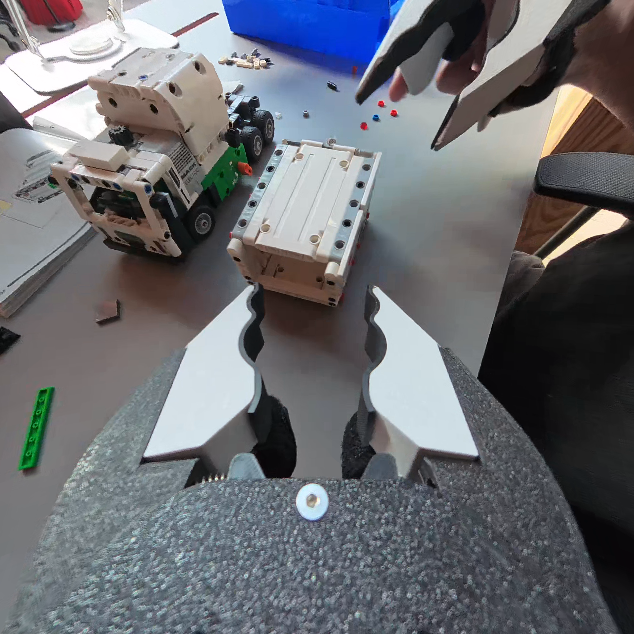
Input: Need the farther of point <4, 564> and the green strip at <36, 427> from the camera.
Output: The green strip at <36, 427>
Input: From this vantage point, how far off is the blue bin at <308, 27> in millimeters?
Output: 388 millimeters
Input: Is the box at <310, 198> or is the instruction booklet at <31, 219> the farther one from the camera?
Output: The instruction booklet
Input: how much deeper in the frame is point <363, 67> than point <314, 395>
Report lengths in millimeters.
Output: 206 millimeters
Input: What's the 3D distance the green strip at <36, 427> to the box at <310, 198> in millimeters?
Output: 223 millimeters
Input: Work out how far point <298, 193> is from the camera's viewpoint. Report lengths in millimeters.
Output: 173 millimeters
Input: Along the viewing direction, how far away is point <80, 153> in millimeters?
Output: 164 millimeters
